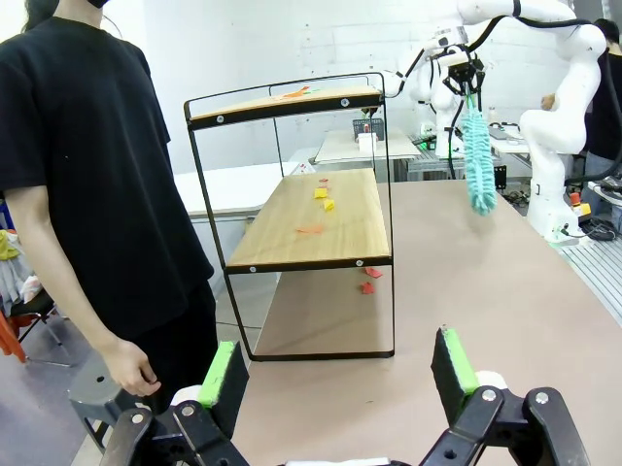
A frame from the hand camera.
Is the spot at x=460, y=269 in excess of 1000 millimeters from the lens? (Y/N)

N.

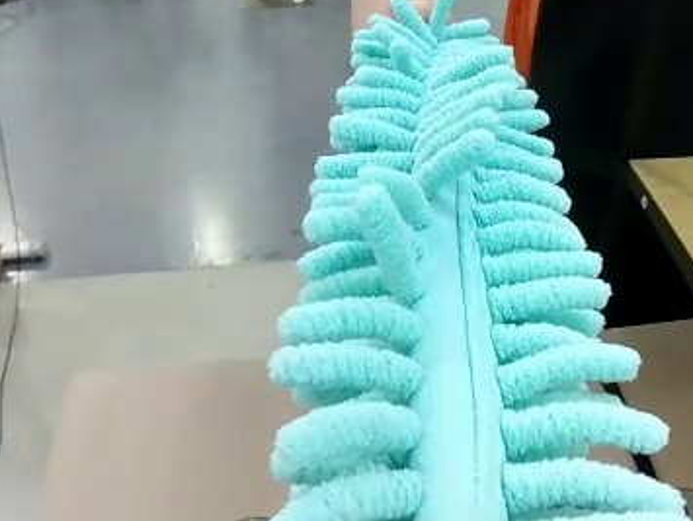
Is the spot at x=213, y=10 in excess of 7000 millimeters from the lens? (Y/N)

N.

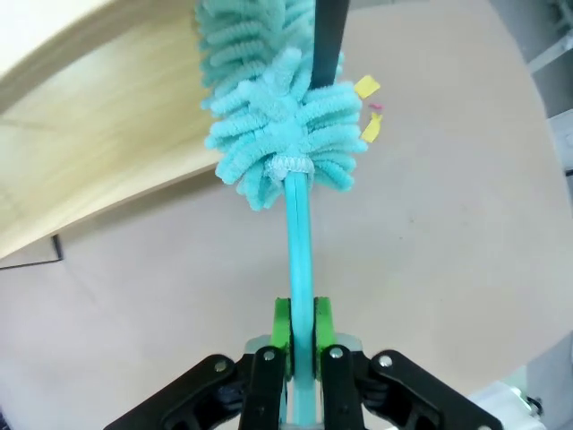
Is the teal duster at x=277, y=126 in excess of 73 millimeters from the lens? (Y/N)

Y.

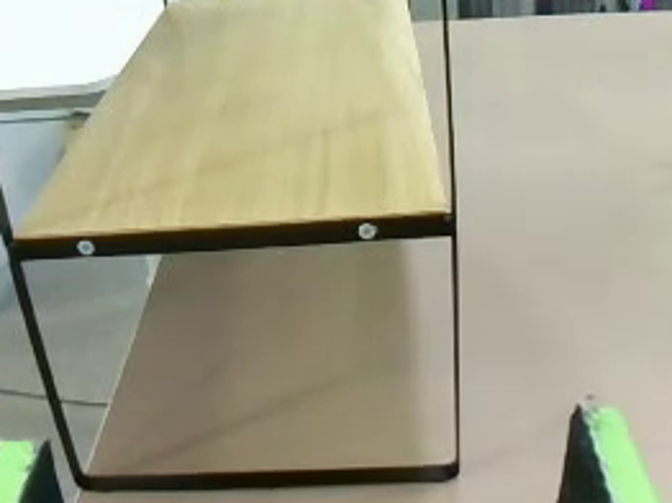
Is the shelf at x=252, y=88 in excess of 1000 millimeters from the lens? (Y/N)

N.

